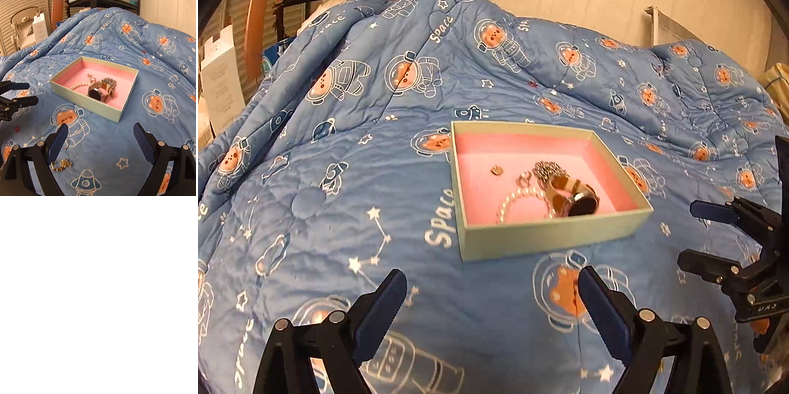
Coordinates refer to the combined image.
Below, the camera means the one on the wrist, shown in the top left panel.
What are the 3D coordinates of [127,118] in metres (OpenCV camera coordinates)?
(0.064, 0.045, 0.198)

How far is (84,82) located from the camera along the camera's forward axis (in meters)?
0.288

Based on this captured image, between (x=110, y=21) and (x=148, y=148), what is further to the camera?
(x=110, y=21)

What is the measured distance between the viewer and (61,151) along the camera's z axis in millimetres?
154

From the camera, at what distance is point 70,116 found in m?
0.211

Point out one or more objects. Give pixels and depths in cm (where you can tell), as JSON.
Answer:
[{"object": "box", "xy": [85, 104], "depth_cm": 21.0}, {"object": "gold chain", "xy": [61, 166]}]

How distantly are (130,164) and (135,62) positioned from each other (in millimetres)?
362

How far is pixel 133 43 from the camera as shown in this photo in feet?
1.254

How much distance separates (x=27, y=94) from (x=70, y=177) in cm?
27.9

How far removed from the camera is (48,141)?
72 mm

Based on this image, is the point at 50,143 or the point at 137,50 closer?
the point at 50,143

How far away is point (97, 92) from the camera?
0.211 m

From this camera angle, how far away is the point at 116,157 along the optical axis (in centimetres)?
14.3

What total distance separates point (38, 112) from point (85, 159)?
0.164 m

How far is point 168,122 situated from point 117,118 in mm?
130

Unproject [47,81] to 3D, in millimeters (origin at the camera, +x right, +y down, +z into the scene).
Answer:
(-179, -58, 300)

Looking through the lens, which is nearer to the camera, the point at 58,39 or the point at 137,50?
the point at 137,50

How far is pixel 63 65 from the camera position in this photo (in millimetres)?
365
